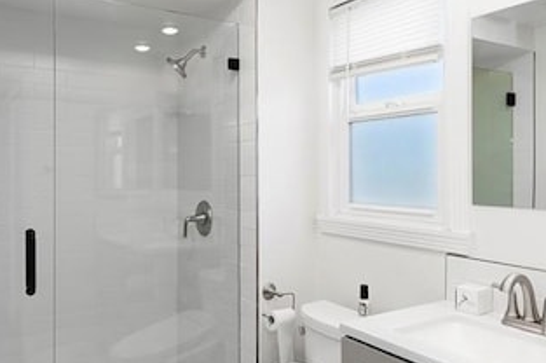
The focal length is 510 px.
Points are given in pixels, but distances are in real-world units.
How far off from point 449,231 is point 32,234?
183 centimetres

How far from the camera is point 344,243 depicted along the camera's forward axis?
231cm

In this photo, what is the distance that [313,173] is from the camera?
2.51 metres

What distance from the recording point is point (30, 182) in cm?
240

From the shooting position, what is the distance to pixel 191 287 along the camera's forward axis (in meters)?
2.69

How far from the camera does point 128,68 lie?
2579 mm

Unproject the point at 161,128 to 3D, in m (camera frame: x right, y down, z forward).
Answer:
(-0.55, -0.26, 2.65)

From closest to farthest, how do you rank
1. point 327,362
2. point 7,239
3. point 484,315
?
point 484,315, point 327,362, point 7,239

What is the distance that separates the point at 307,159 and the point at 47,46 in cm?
127

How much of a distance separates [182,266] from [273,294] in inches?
23.5

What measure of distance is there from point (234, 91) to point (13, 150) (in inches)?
39.8

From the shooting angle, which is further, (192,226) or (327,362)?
(192,226)

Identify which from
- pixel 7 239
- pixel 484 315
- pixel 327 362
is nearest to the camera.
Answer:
pixel 484 315

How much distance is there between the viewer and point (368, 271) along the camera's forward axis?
7.07 ft

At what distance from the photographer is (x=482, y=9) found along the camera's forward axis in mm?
1682

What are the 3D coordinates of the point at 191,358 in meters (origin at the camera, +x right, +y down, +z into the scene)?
(-0.41, 0.92, 2.66)

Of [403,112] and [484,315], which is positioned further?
[403,112]

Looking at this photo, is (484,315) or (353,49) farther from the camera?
(353,49)

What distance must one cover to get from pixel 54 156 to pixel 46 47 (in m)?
0.48

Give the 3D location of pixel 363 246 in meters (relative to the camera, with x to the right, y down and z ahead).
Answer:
(0.41, 0.29, 2.19)

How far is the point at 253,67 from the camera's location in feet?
7.85

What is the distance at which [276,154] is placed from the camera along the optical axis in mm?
2411

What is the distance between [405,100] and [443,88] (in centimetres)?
21
